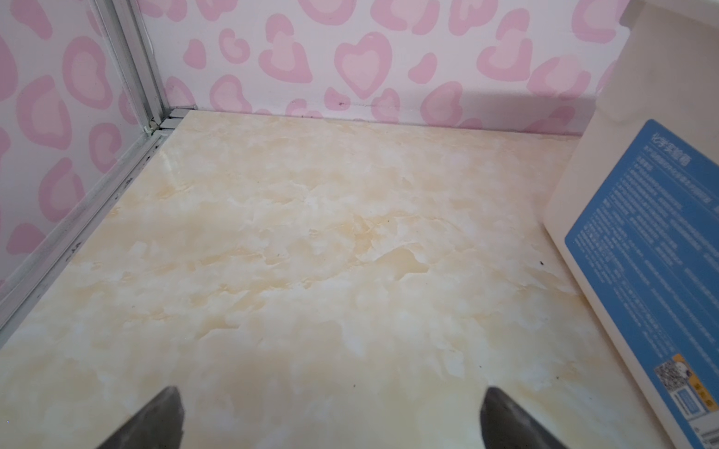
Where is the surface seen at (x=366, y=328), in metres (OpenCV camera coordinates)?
(0.004, 0.067, 0.214)

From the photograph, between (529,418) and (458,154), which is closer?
(529,418)

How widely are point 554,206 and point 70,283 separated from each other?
1.267 ft

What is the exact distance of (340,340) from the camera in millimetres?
207

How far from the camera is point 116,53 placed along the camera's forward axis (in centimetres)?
35.4

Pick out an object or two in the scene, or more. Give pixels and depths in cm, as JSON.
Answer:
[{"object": "white bin", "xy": [665, 190], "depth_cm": 19.0}]

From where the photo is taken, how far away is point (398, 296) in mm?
235

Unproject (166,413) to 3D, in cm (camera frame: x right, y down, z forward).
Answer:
(-5.3, 4.9, 8.0)

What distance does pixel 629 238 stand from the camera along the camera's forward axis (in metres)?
0.209

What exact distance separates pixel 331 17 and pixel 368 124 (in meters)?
0.125

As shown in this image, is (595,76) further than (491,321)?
Yes

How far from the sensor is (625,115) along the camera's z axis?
20.9 centimetres

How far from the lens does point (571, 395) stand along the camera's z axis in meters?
0.202

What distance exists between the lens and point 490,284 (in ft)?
0.822

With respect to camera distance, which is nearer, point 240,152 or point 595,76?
point 240,152

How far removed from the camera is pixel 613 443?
0.187 m

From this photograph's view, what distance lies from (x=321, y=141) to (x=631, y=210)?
28.1 centimetres

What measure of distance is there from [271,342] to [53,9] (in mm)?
373
